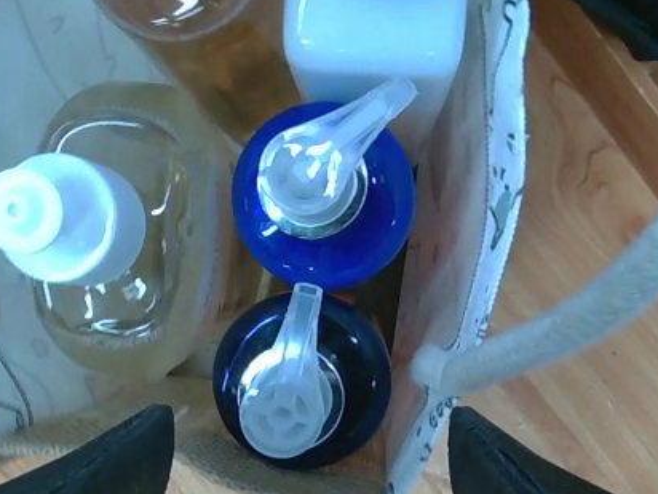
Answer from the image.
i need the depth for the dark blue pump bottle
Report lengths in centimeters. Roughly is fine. That's 15 cm.
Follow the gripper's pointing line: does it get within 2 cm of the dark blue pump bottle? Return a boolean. True
